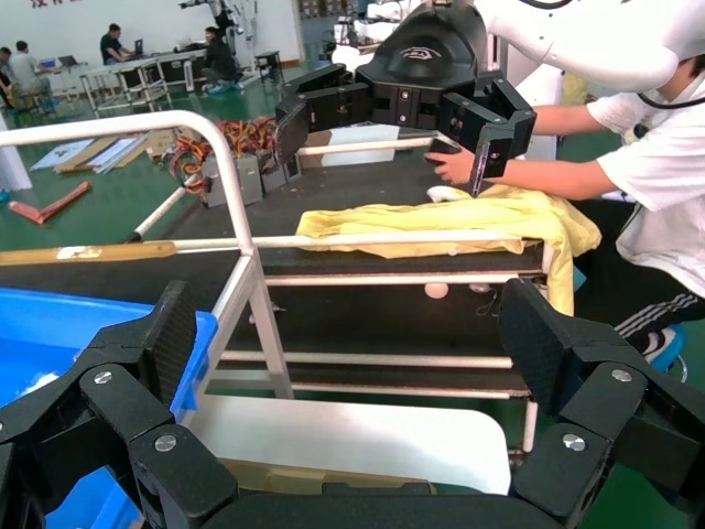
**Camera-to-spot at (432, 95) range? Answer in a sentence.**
Looking through the camera, the spot at (432, 95) is about 31.2 centimetres away.

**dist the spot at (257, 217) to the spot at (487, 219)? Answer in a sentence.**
distance from the spot at (257, 217) to the spot at (487, 219) is roughly 65.5 centimetres

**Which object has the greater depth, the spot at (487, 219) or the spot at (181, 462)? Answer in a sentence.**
Of the spot at (487, 219) and the spot at (181, 462), the more distant from the viewpoint is the spot at (487, 219).

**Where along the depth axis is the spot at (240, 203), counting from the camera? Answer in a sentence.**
The spot at (240, 203) lies at roughly 75.6 centimetres from the camera.

